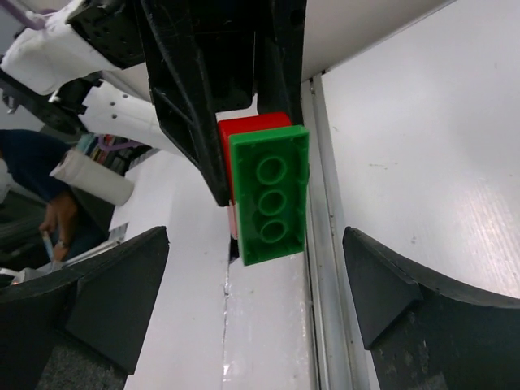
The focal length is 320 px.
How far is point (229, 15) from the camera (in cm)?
16.7
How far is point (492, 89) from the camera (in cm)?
41.1
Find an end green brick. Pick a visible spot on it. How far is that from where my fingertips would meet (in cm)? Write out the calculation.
Where the fingertips would meet: at (254, 233), depth ≈ 14.9 cm
End green brick: at (270, 195), depth ≈ 14.1 cm
Ahead = object depth - fingertip depth = 14.1 - 14.9 = -0.8 cm
Right of the fingertips ≈ 0.7 cm
Down from the fingertips ≈ -1.8 cm
Straight-line distance = √(ahead² + right² + down²) = √((-0.8)² + 0.7² + (-1.8)²) = 2.1 cm
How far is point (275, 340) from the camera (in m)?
0.426
